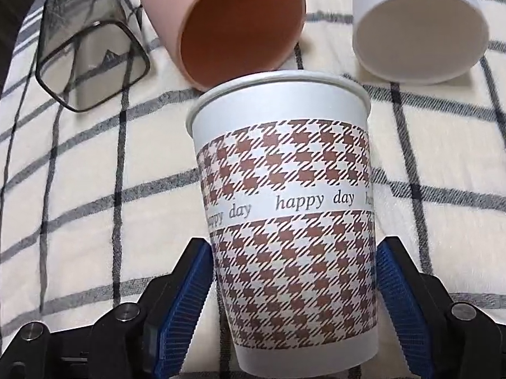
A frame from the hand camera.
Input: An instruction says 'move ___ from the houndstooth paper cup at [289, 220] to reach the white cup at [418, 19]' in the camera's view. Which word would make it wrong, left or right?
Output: left
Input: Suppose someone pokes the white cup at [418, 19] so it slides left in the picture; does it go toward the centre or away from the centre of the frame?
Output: toward the centre
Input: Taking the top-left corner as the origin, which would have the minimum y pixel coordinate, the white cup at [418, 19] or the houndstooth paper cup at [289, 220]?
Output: the white cup
